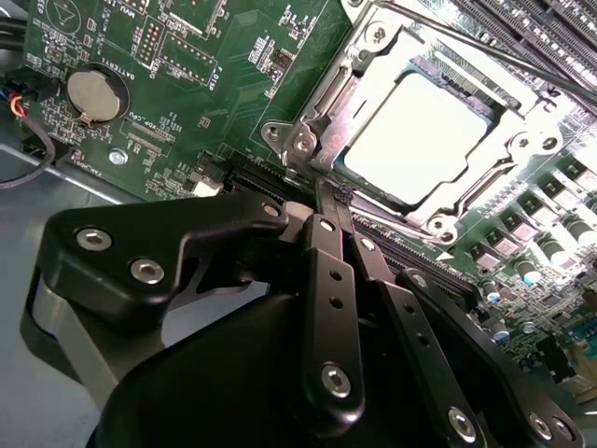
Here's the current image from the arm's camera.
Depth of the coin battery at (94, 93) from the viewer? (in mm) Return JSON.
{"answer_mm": 140}
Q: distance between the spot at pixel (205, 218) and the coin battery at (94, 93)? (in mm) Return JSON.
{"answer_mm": 87}
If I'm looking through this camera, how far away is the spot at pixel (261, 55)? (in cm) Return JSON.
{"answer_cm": 13.4}
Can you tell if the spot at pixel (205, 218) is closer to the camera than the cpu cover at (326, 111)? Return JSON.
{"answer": true}
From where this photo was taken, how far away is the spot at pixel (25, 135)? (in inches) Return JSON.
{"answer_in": 6.2}
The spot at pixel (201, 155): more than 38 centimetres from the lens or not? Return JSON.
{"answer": false}
